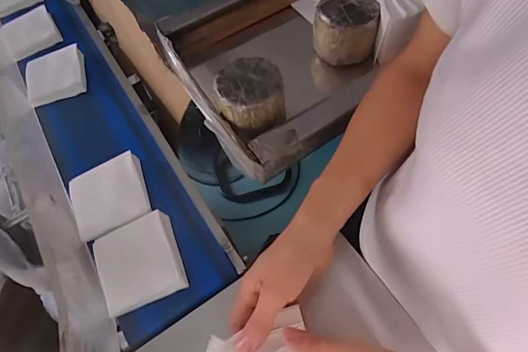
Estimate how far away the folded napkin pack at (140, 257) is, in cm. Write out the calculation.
Edges: (99, 278), (177, 247)
Actual size ≈ 10.4 cm
Size in pixels = sqrt((177 - 99)^2 + (278 - 247)^2) = 84 px
Focal length ≈ 380 px
Depth = focal length * actual size / size in pixels = 380 * 10.4 / 84 = 47.0 cm
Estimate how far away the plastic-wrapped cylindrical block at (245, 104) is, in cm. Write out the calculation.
Edges: (246, 56), (246, 141)
Actual size ≈ 11.0 cm
Size in pixels = 141 - 56 = 85 px
Depth = focal length * actual size / size in pixels = 380 * 11.0 / 85 = 49.2 cm
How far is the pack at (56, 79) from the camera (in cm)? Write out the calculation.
Edges: (26, 83), (85, 67)
Actual size ≈ 10.5 cm
Size in pixels = sqrt((85 - 26)^2 + (83 - 67)^2) = 61 px
Depth = focal length * actual size / size in pixels = 380 * 10.5 / 61 = 65.4 cm
